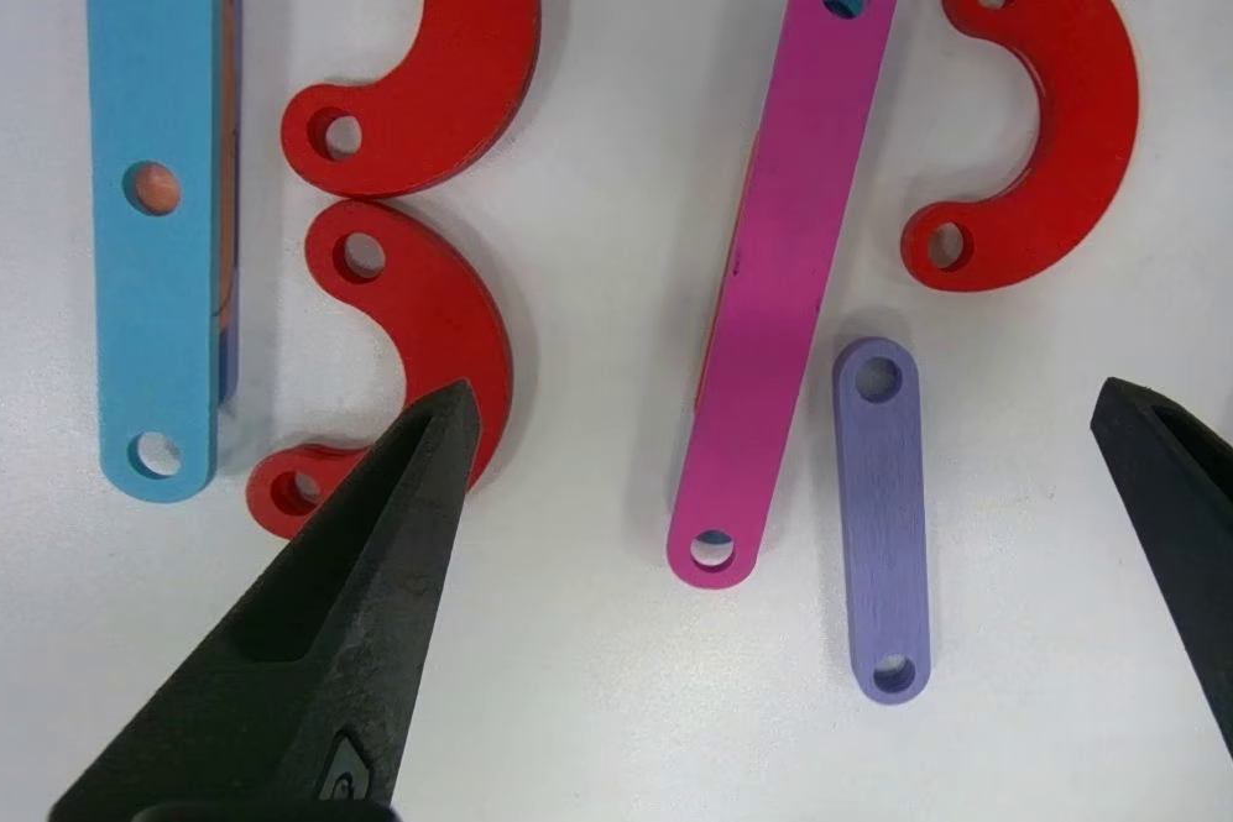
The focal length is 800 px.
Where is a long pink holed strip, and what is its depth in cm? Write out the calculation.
Location: (830, 45)
Opposite edges: (725, 276), (821, 300)
Apparent size = √((821 − 725)² + (300 − 276)²) = 99 px
Actual size ≈ 2.0 cm
Distance from the camera = focal length × actual size / apparent size = 800 × 2.0 / 99 = 16.2 cm
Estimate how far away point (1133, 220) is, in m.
0.17
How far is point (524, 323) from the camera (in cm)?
16.7
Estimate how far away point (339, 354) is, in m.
0.17
